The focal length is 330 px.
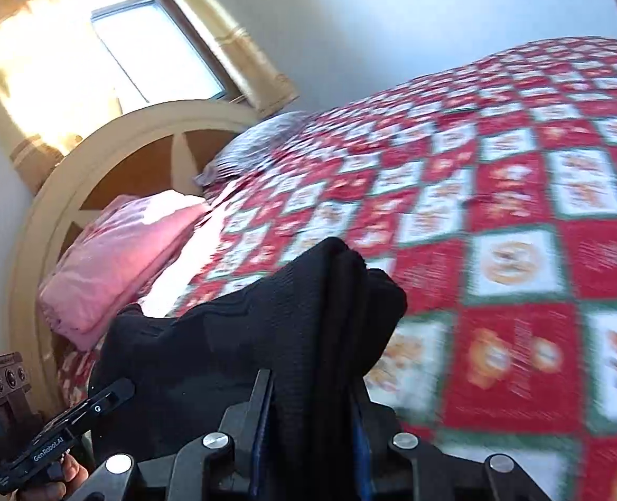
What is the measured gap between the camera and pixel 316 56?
1.917 metres

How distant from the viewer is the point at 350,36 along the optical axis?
1745 mm

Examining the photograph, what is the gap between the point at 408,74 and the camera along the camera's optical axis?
69.80 inches

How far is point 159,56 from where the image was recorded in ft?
4.946

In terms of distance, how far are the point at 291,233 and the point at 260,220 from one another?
0.514 ft

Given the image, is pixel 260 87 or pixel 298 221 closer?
pixel 298 221

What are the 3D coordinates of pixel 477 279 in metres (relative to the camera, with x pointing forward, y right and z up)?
(0.257, 0.147, -0.021)

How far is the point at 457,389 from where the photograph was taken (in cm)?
19.1

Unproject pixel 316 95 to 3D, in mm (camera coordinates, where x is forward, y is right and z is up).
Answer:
(2108, 61, 1083)

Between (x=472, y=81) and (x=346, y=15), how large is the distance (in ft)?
4.295

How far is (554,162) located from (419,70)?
5.809 feet

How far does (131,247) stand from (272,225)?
16.70 inches

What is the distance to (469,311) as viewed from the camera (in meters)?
0.237

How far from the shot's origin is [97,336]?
67.2 centimetres

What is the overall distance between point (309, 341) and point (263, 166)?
1.023m

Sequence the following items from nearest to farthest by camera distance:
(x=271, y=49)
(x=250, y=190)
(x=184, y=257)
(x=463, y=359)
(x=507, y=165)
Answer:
(x=463, y=359), (x=507, y=165), (x=184, y=257), (x=250, y=190), (x=271, y=49)

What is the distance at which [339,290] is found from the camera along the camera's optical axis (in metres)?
0.121

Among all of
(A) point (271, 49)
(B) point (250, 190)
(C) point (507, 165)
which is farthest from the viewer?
(A) point (271, 49)

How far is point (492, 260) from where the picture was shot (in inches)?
10.39

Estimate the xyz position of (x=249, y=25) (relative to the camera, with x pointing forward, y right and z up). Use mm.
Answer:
(1889, -392, 1610)

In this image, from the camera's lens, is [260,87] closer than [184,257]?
No

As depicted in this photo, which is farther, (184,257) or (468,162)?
(184,257)

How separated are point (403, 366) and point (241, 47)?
6.251 ft
